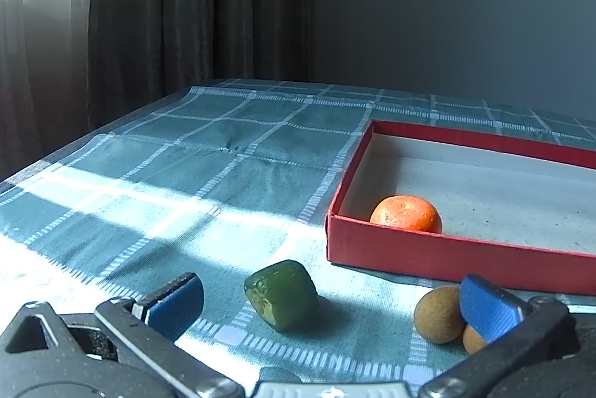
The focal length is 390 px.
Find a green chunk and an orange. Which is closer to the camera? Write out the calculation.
Green chunk: pixel (279, 292), depth ≈ 17.7 cm
Orange: pixel (413, 213), depth ≈ 22.6 cm
Depths: 17.7 < 22.6
Closer: green chunk
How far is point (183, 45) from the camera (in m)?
0.83
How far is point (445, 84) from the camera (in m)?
1.22
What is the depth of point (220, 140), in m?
0.41
